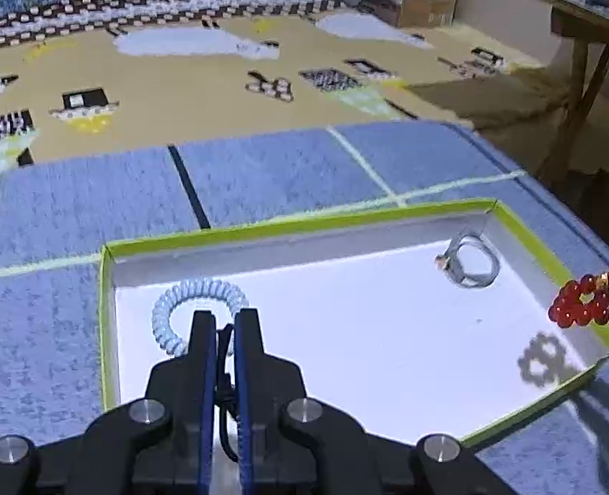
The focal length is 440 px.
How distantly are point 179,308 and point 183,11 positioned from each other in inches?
42.82

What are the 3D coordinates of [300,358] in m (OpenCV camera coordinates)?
(-0.001, 0.058, 0.228)

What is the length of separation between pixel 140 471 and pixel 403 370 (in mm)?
188

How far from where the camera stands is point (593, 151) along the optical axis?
3.099 feet

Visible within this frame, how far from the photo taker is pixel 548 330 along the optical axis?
26.7 centimetres

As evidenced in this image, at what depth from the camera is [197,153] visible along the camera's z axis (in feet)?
1.19

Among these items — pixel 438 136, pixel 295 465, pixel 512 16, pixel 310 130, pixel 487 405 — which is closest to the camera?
pixel 295 465

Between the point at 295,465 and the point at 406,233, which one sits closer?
the point at 295,465

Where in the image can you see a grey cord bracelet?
(470,264)

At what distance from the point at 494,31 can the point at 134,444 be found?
5.012 ft

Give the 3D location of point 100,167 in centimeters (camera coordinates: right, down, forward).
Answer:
(-16.6, -6.4, 33.1)

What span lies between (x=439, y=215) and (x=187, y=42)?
0.76 metres

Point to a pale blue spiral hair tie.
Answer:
(189, 300)

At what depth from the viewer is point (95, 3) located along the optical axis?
100.3 cm

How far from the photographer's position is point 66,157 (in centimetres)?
45.0

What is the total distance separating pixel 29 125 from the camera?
1.635 ft

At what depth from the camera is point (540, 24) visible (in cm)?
109.4

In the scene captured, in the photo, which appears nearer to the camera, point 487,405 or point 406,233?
point 487,405

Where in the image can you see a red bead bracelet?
(582, 300)

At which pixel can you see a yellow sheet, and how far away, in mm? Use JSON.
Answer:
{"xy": [157, 88], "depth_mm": 639}

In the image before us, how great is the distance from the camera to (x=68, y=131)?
19.56 inches
